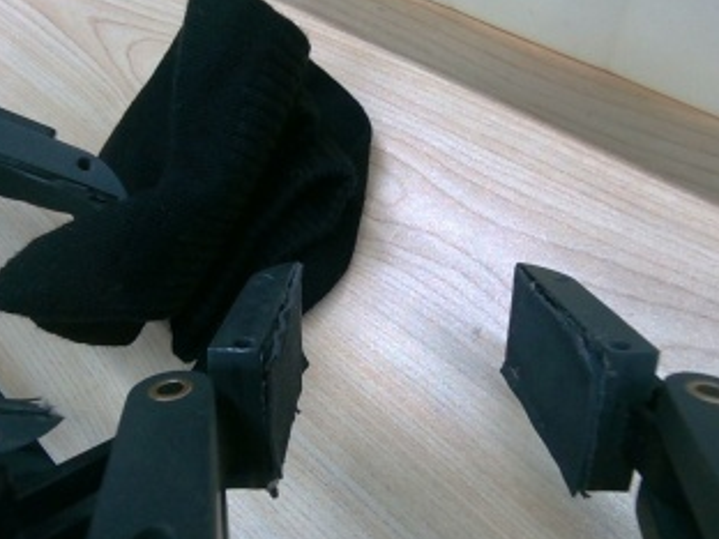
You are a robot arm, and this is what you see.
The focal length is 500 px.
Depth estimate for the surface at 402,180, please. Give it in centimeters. 15.9
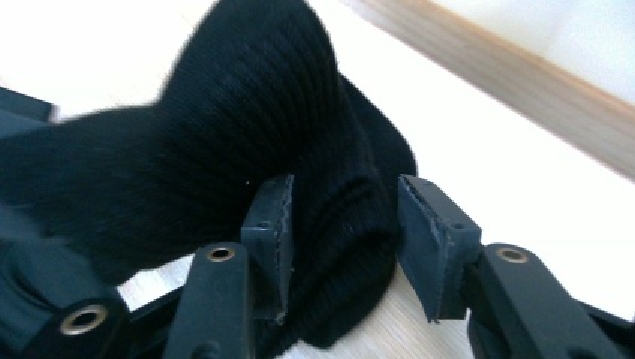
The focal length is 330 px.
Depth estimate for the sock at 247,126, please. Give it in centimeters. 7.2
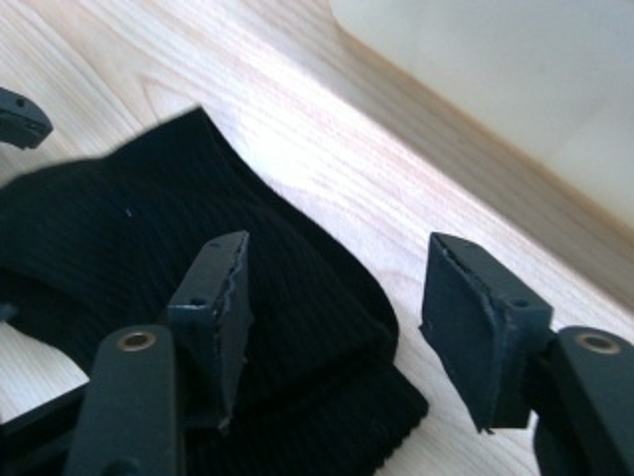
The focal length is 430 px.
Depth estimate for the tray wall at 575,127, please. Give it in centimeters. 12.5
